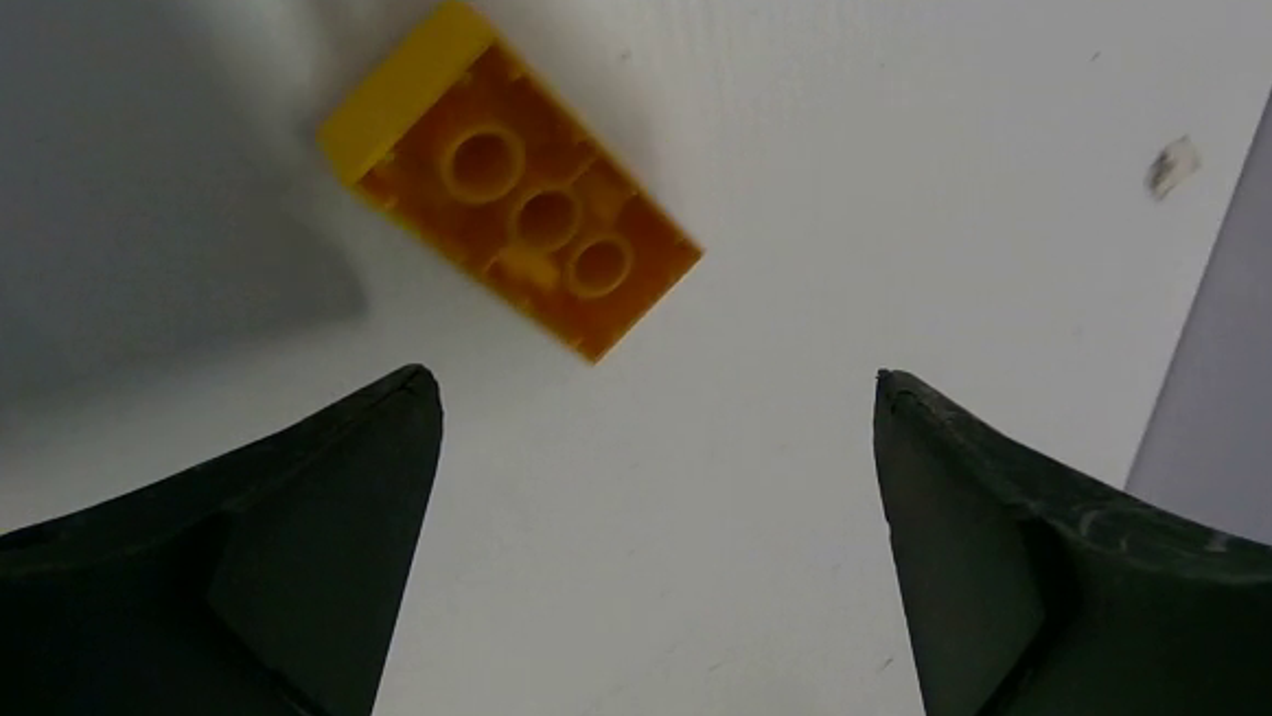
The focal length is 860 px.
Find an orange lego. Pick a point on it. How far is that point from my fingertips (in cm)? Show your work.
Where the fingertips would meet: pixel (653, 387), depth: about 14.9 cm
Orange lego: pixel (449, 139), depth: about 13.0 cm
Forward = object depth - fingertip depth = 13.0 - 14.9 = -1.9 cm
Right of the fingertips: about -3.0 cm
Down from the fingertips: about -4.0 cm
Distance = sqrt(forward^2 + right^2 + down^2) = sqrt((-1.9)^2 + (-3.0)^2 + (-4.0)^2) = 5.3 cm
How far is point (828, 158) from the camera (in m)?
0.208
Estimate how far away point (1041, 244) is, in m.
0.283
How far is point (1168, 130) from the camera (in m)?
0.287
